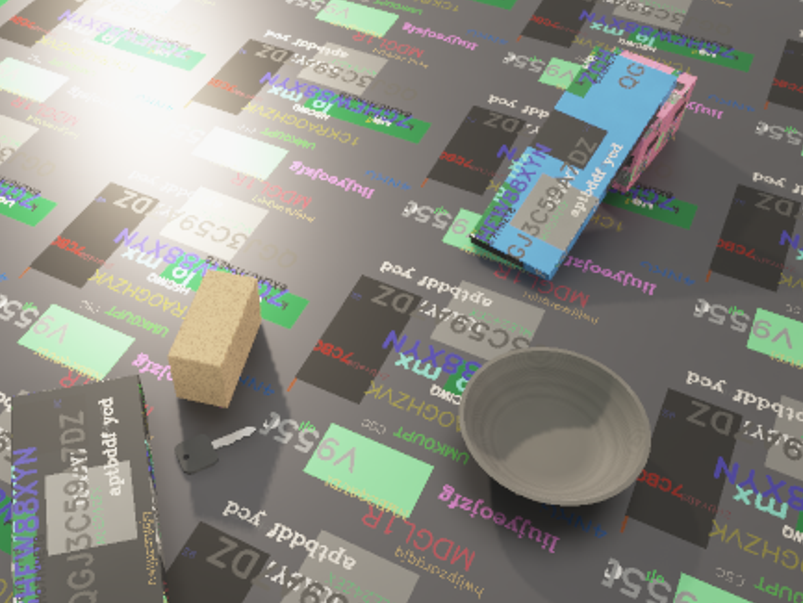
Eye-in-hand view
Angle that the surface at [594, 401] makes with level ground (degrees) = 42
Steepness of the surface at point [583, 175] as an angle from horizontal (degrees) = 23
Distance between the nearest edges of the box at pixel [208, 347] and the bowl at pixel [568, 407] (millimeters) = 144
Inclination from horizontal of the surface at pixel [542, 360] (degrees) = 56
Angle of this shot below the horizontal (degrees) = 49
